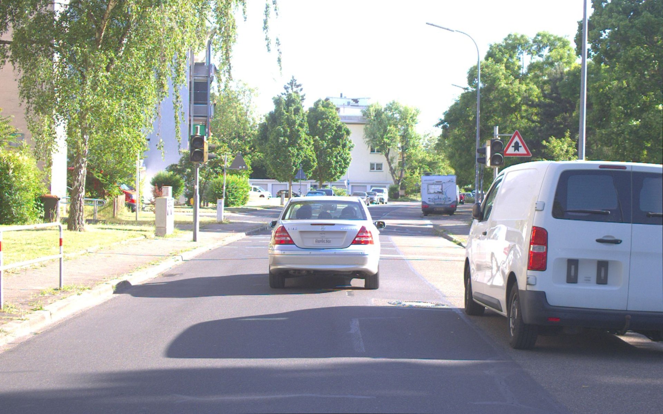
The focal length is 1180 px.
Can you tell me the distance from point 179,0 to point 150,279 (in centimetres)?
941

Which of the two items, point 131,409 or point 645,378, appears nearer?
point 131,409

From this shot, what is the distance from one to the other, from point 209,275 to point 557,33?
5854 centimetres

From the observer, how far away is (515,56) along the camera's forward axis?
246 ft

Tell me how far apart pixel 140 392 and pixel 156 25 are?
19758 millimetres

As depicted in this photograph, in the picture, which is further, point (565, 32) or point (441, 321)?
point (565, 32)

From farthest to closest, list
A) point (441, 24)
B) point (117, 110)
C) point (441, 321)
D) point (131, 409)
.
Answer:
point (441, 24)
point (117, 110)
point (441, 321)
point (131, 409)

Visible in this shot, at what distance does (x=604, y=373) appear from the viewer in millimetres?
10395

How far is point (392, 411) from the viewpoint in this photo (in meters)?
8.19

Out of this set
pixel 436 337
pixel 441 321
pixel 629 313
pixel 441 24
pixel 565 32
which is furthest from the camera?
pixel 565 32

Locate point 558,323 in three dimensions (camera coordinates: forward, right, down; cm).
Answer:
(1100, 213, 112)

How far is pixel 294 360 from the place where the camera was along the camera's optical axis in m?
10.6

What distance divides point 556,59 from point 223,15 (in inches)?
1720

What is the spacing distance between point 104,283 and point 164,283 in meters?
1.87

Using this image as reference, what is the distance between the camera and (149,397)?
8.75 meters

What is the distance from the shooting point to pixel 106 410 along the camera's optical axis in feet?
27.1

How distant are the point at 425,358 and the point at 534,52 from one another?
222 ft

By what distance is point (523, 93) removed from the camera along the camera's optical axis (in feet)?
238

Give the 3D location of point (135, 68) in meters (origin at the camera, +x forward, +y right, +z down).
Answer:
(31.10, -5.09, -3.50)

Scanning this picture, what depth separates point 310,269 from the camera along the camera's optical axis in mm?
16780

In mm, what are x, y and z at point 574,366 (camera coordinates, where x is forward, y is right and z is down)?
(10660, 2205, 1466)

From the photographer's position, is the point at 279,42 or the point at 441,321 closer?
the point at 441,321

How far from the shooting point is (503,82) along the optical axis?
242 feet
